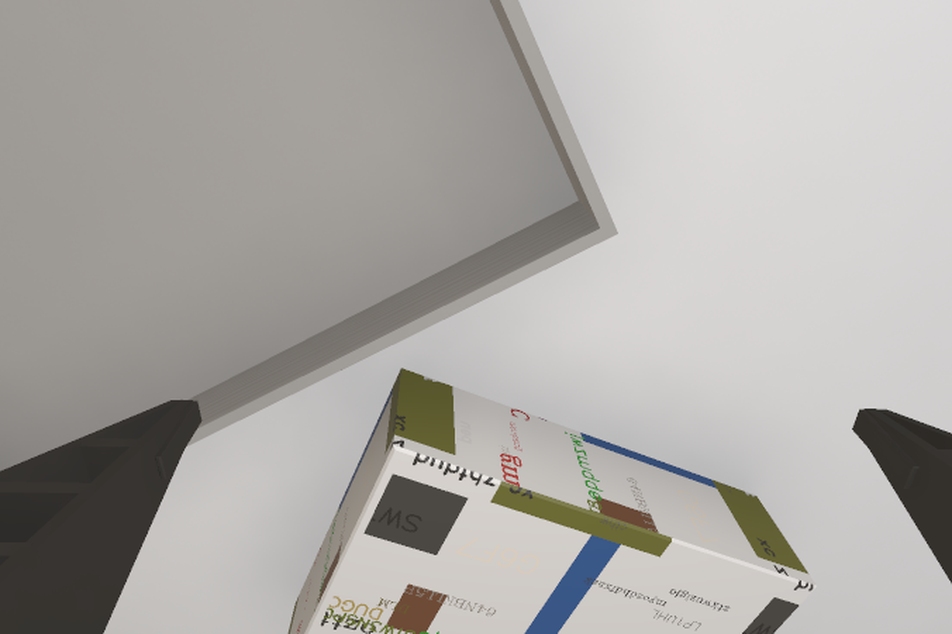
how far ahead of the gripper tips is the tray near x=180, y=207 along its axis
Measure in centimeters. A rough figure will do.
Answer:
8
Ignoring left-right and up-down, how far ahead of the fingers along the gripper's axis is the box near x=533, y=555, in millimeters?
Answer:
46
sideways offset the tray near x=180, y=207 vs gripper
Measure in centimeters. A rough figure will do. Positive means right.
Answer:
-9
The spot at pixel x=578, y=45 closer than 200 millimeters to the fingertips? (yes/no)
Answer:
Yes
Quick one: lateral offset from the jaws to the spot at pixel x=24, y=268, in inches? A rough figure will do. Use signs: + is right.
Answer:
-5
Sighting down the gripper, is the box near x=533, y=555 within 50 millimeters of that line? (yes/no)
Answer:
No
